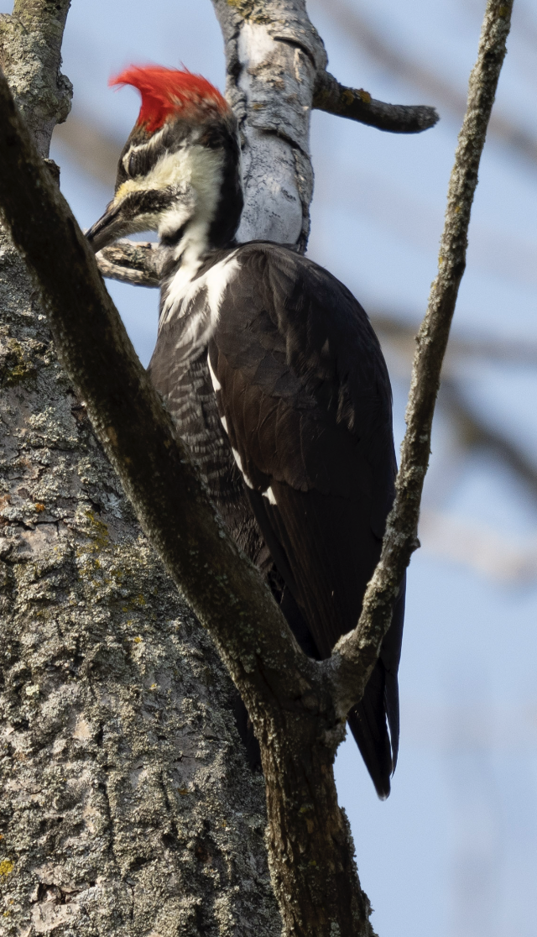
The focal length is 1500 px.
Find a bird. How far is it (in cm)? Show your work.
Location: (266, 380)
Endpoints: (148, 65), (390, 785)
Size in the image = sqrt((390 - 148)^2 + (785 - 65)^2) = 760 px
Real size ≈ 39.2 cm
Distance from the camera = focal length * real size / size in the image = 1500 * 39.2 / 760 = 77.4 cm
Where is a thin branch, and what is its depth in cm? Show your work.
Location: (369, 107)
Endpoints: (315, 91), (433, 126)
Size in the image = sqrt((433 - 315)^2 + (126 - 91)^2) = 123 px
Real size ≈ 8.0 cm
Distance from the camera = focal length * real size / size in the image = 1500 * 8.0 / 123 = 97.6 cm
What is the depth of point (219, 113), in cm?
86.8
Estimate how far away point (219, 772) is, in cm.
62.8
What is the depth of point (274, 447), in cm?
74.4
